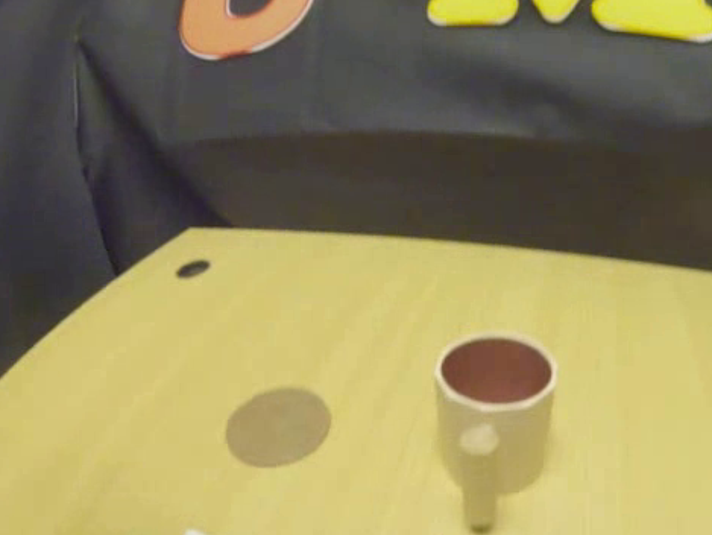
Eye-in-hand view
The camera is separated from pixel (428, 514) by 29.7 centimetres.
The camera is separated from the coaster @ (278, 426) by 40.3 centimetres.
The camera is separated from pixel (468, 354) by 33.2 centimetres.
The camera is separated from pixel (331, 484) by 33.7 centimetres.
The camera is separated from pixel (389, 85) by 61.3 centimetres.
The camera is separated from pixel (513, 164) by 59.1 centimetres.
